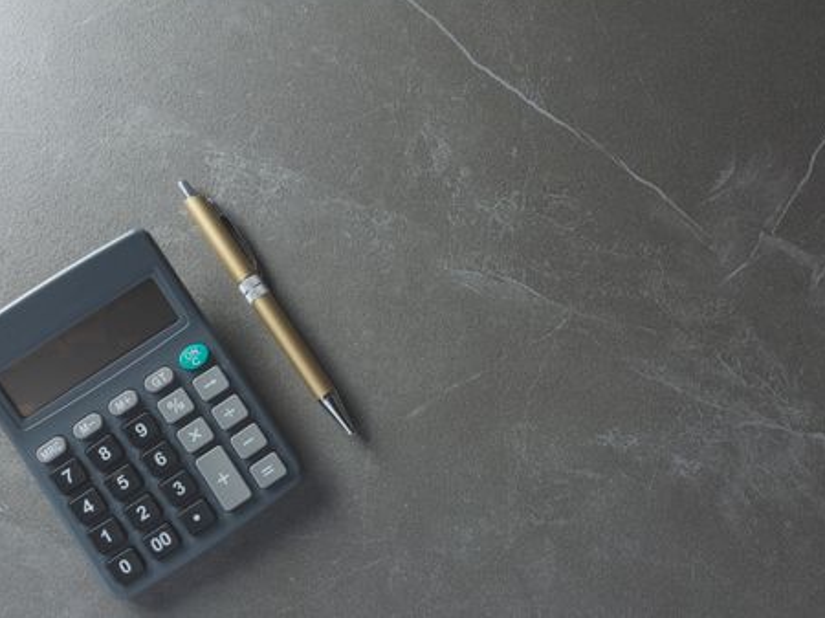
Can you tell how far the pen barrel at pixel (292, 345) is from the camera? 85.0 cm
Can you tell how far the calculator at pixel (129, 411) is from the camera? 83.4 cm
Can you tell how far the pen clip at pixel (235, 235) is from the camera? 86.4 cm
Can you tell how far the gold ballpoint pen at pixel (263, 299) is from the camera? 85.3 cm
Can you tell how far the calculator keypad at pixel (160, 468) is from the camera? 83.0 cm
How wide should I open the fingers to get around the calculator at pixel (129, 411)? 10.2 cm
